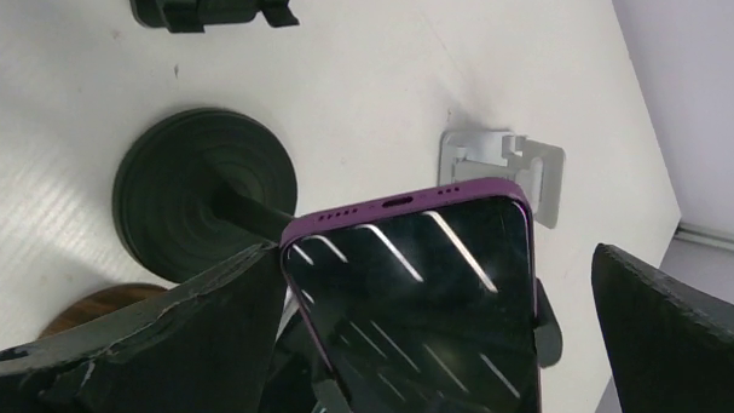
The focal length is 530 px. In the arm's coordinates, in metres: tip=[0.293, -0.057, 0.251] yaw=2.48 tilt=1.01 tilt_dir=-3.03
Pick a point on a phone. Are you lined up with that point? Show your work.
Phone: at (421, 320)
Going straight down, the gripper lands at: (437, 258)
Error right in the image ~ -0.009 m
Error up in the image ~ -0.015 m
Image right, in the arm's axes = (cos(yaw), sin(yaw)) = (cos(2.48), sin(2.48)) = (-0.789, 0.614)
Image up, in the arm's axes = (-sin(yaw), cos(yaw)) = (-0.614, -0.789)
Move = error right * image right + error up * image up = -0.009 * (-0.789, 0.614) + (-0.015) * (-0.614, -0.789) = (0.016, 0.006) m
Target = tip + move = (0.293, -0.057) + (0.016, 0.006) = (0.309, -0.051) m
Length of the move = sqrt(0.016**2 + 0.006**2) = 0.017 m
Lined up (within 0.02 m)? 0.017 < 0.02, so yes
